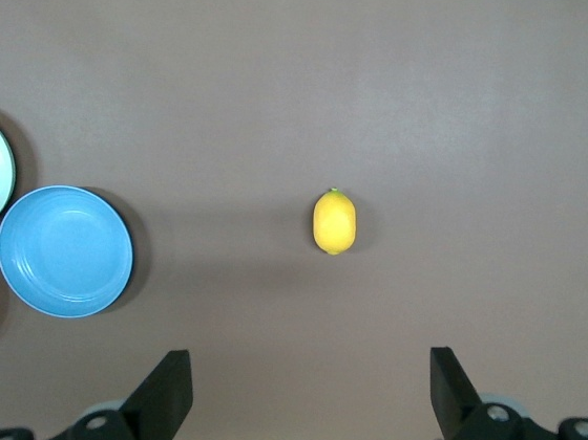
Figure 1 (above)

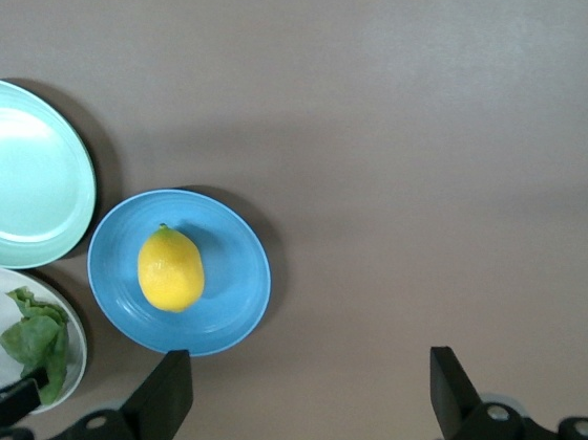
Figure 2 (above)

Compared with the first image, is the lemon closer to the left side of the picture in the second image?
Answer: yes
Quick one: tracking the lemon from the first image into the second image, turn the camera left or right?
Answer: left
